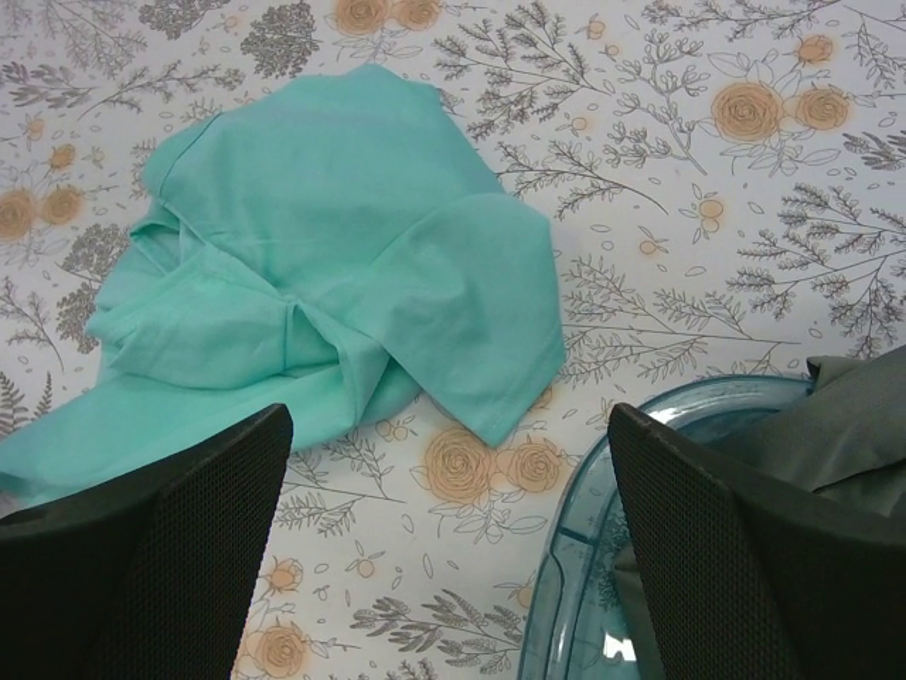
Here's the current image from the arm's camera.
how far away is the teal cloth from the camera in this shot
Measure in m. A rough figure will do. Reply in plain English.
0.32 m, roughly.
Let's figure out how wide the sleeve near (457,298) is. Measure in m. A rough figure will do. Reply in plain English.
0.11 m wide.
how far away is the teal cloth near (331,262) from the sleeve near (457,298)
Measure in m. A rough figure will do. Reply in plain English.
About 0.08 m apart.
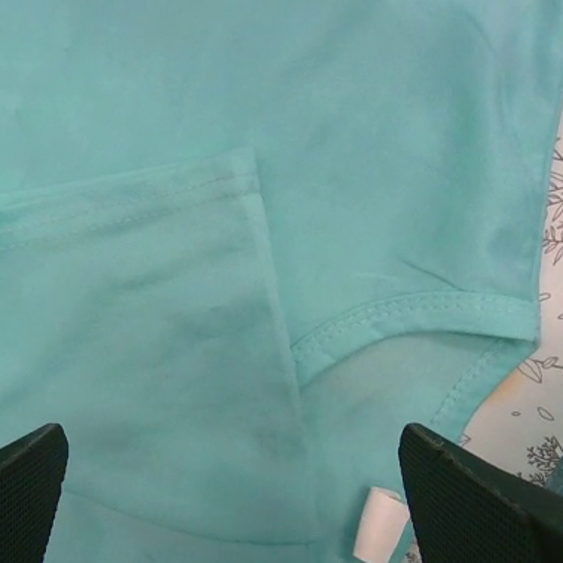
how far away is the teal cloth near (300,281) from the camera in this shot
Measure in m. A rough figure will do. Reply in plain English.
0.21 m, roughly.
how far away is the teal cloth near (300,281) from the white tag near (386,516)
Measure in m. A rough figure will do. Reply in plain English.
About 0.09 m apart.
